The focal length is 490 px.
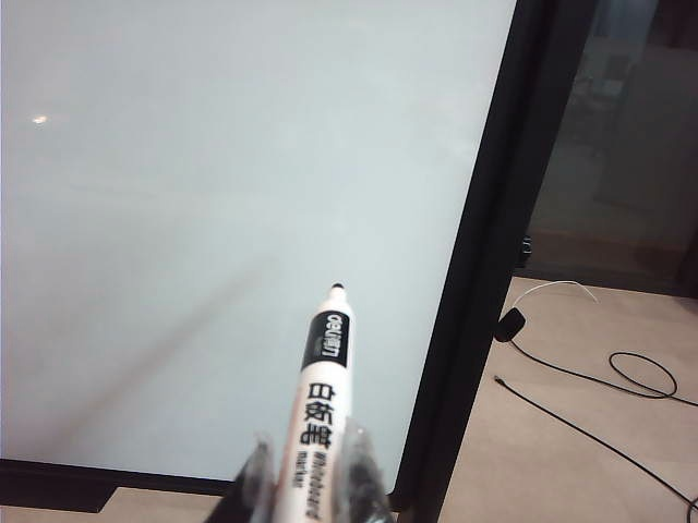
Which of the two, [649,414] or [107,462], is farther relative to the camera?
[649,414]

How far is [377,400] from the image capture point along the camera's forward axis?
0.359m

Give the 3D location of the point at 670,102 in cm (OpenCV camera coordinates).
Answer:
(138.2, -69.0, 218.3)

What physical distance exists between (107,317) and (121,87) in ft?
0.480

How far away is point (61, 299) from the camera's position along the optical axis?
31.7 cm

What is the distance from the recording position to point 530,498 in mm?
1311

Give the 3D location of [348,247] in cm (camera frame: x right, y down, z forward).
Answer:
(-0.4, -0.8, 31.0)

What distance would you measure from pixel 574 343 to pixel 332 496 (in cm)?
223.7

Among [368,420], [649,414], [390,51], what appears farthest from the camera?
[649,414]

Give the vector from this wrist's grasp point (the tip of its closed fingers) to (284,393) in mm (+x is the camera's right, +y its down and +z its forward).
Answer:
(-42, 58, 258)

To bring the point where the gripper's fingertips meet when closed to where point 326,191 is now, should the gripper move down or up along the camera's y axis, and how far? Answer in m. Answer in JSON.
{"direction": "up", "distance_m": 0.078}

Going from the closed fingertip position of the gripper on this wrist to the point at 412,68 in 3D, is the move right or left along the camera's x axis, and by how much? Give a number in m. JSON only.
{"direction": "right", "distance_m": 0.040}

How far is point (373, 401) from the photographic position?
1.178ft

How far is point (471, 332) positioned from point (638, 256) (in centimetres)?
261.3

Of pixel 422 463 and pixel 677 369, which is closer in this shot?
pixel 422 463

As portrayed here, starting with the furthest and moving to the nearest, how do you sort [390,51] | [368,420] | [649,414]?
[649,414]
[368,420]
[390,51]

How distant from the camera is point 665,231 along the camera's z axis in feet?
8.150

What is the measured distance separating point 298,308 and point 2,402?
0.222 metres

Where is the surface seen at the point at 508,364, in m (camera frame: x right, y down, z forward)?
(0.584, 0.398, 1.890)

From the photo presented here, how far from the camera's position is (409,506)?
0.400 m

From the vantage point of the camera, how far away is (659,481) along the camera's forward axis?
1.435m

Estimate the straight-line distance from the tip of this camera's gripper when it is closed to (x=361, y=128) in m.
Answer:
0.216

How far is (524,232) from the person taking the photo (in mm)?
294

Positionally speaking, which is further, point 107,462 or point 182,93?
point 107,462

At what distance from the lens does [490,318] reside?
31.8 centimetres

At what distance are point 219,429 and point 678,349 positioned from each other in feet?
7.806

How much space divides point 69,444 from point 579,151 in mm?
2359
